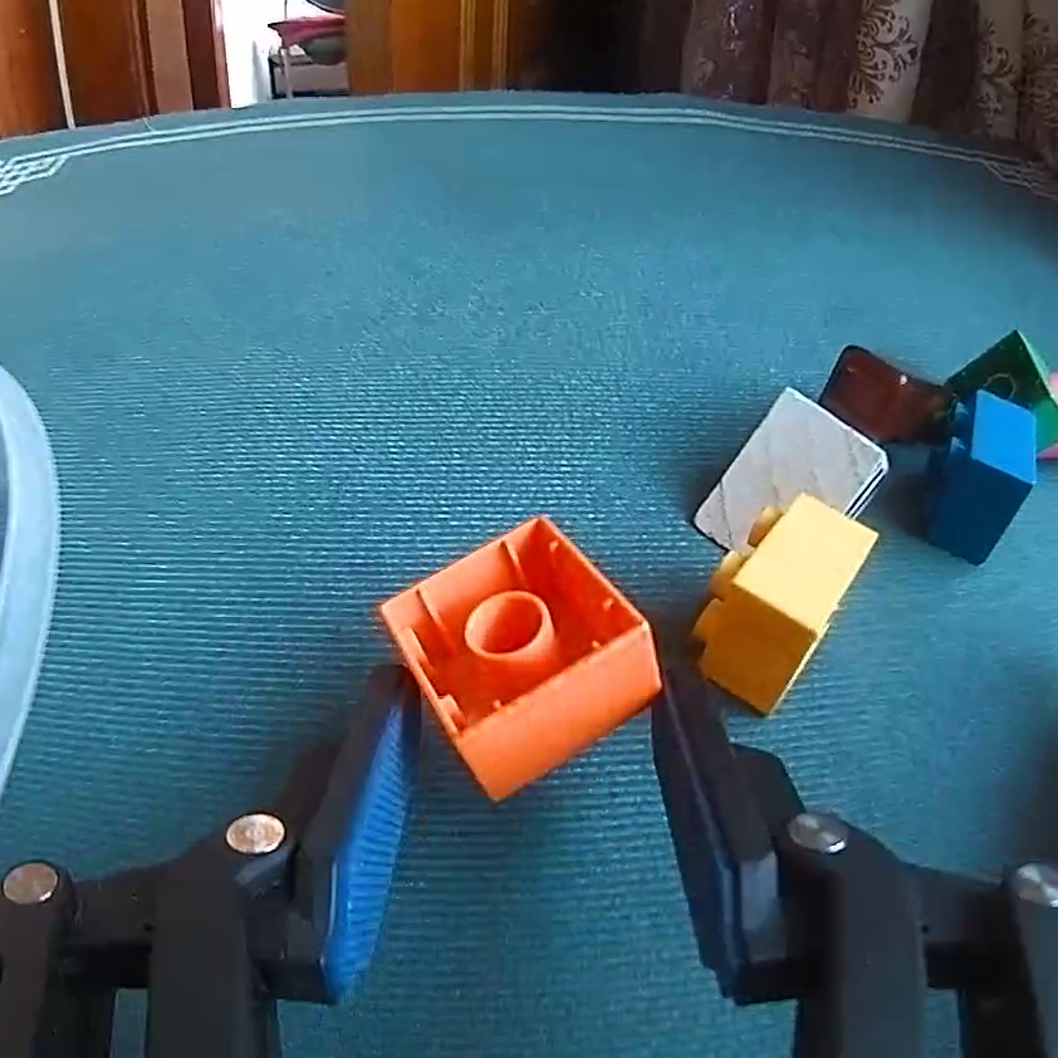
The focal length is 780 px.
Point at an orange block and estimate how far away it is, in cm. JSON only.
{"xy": [530, 655], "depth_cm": 10.6}
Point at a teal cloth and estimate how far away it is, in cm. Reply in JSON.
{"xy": [313, 349], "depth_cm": 23.0}
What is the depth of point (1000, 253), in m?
0.323
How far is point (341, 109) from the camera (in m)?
0.397
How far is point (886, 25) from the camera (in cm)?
45.3
